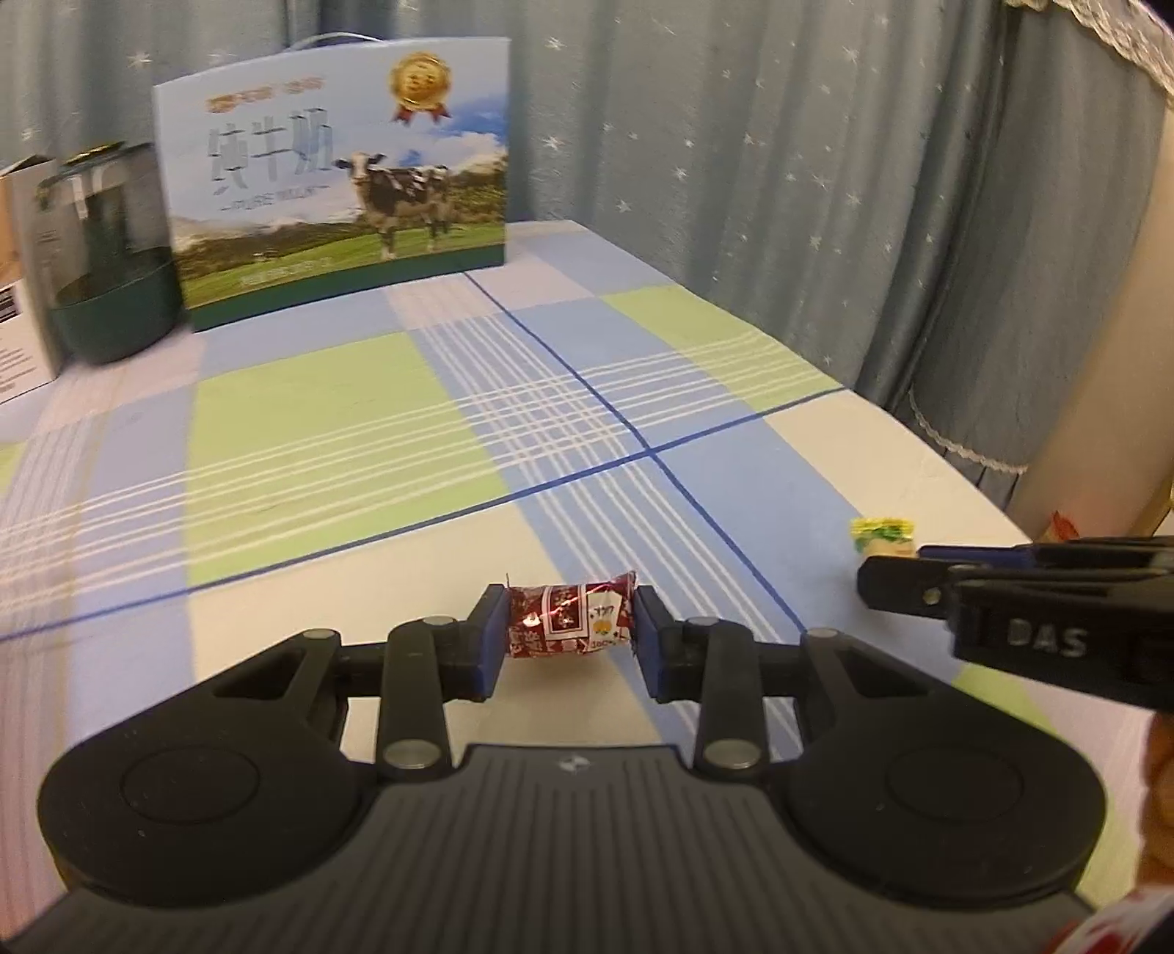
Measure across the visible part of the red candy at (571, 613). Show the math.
Actual size: about 1.9 cm
Edge pixels: (568, 585), (577, 653)
Apparent size = sqrt((577 - 568)^2 + (653 - 585)^2) = 69 px
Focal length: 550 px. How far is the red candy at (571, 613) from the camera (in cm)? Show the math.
Depth = focal length * actual size / apparent size = 550 * 1.9 / 69 = 15.1 cm
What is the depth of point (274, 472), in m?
0.24
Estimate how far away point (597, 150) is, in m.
0.63
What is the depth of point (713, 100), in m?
0.64
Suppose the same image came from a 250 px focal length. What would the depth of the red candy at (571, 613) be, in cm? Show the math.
Depth = focal length * actual size / apparent size = 250 * 1.9 / 69 = 6.9 cm
